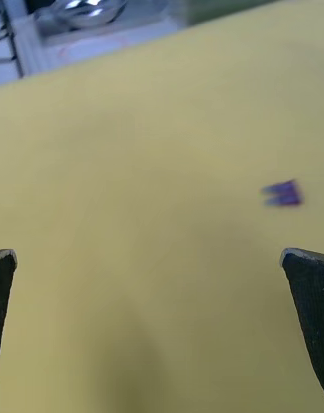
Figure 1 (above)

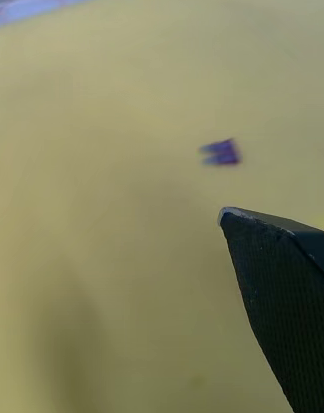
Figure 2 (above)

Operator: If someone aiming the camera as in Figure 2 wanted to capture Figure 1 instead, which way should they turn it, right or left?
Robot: Left.
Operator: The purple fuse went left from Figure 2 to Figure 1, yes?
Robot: No.
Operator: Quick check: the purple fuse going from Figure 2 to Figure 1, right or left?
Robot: Right.
